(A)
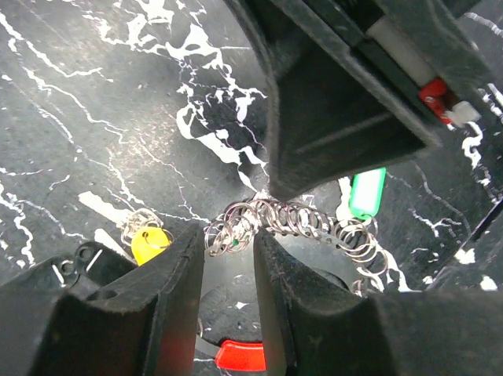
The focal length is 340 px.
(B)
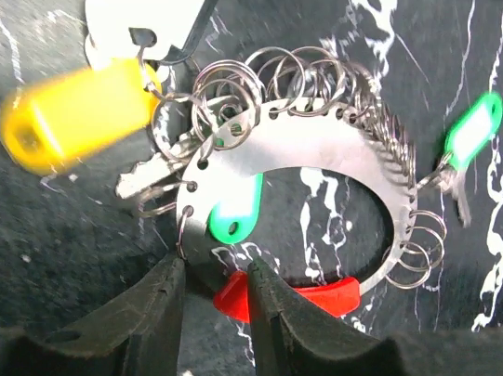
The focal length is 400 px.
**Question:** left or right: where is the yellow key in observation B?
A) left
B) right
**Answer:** A

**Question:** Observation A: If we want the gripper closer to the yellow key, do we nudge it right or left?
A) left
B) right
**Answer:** A

